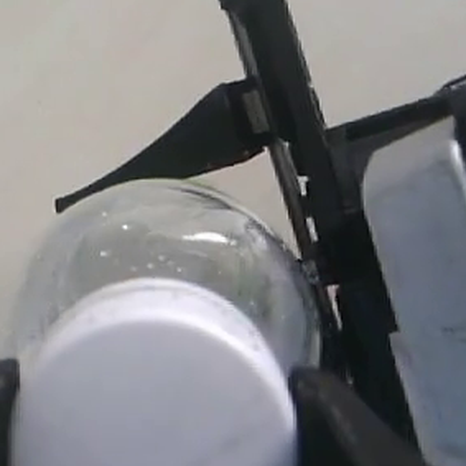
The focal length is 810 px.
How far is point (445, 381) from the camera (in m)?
0.163
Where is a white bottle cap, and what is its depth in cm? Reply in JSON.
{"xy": [157, 427], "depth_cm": 9.9}
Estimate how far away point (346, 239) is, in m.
0.213
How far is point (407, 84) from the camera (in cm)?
36.1
